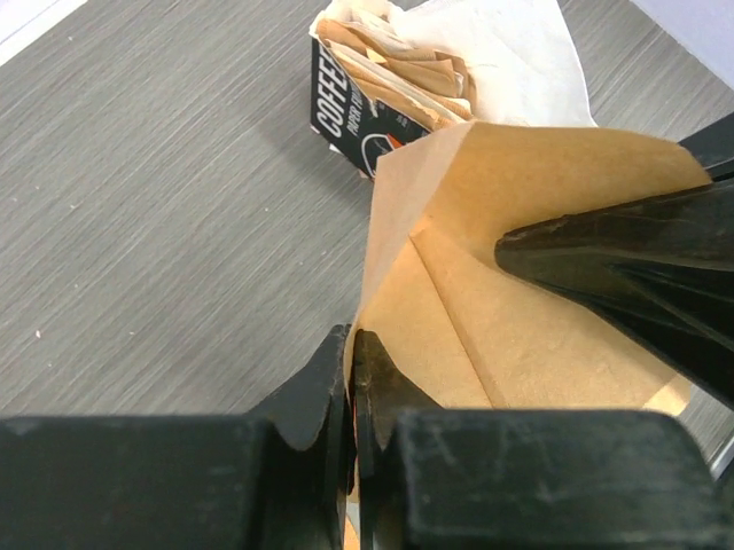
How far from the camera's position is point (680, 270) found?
0.333 feet

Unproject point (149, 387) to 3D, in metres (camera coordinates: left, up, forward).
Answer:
(0.180, -0.094, 0.405)

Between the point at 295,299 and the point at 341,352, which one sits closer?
the point at 341,352

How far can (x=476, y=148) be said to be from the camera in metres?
0.11

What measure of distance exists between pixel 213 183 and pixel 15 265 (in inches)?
7.08

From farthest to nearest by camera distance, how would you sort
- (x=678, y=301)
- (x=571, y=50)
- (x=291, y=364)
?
(x=291, y=364)
(x=571, y=50)
(x=678, y=301)

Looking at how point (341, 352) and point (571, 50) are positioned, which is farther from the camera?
point (571, 50)

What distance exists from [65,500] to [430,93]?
0.33 meters

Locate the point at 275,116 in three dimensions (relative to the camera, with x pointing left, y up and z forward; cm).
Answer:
(8.5, 14.7, 45.8)

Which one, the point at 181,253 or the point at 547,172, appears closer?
the point at 547,172

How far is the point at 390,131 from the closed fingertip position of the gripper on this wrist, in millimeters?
244

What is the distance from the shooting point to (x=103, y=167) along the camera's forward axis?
1.427 feet

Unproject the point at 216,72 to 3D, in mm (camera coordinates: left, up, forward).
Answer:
(141, 189, 461)

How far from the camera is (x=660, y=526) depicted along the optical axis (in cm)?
3.0

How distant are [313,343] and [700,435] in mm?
353

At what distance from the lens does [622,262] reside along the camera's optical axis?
10.6 cm

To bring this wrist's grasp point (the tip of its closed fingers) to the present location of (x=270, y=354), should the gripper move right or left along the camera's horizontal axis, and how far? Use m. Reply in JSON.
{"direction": "left", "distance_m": 0.078}

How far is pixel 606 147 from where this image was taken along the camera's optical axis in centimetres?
10.0

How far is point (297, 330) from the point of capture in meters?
0.42

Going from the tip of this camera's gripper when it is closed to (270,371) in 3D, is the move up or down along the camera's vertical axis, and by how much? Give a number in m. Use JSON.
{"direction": "down", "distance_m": 0.063}

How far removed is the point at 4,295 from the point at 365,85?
1.129ft

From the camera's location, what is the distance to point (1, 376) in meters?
0.40

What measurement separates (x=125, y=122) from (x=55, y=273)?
14.8 cm

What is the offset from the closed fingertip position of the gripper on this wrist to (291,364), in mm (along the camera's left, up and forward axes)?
(59, -58, 270)

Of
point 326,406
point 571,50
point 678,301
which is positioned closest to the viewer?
point 326,406

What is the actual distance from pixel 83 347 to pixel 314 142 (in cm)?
26.7

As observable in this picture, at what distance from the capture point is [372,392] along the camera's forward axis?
9.2 cm
